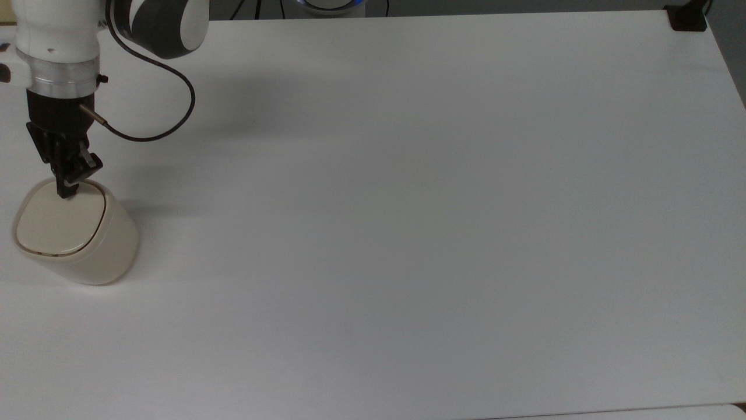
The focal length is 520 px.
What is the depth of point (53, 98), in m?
0.635
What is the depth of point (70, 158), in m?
0.688
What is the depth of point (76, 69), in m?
0.601
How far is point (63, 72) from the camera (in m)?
0.596
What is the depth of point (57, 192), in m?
0.740
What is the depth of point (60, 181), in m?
0.723
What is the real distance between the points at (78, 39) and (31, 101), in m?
0.110
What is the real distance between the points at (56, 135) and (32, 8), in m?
0.185
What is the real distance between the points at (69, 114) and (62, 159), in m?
0.081
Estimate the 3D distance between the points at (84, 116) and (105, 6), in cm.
13.9
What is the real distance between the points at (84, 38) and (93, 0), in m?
0.045
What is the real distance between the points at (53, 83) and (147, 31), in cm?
12.2
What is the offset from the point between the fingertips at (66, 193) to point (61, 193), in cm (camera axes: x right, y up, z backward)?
0.2, -0.1, 1.6
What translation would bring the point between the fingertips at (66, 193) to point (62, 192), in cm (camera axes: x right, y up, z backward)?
0.3, 0.0, 1.6
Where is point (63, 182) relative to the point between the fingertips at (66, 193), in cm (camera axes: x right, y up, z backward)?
1.0, 1.5, 2.5
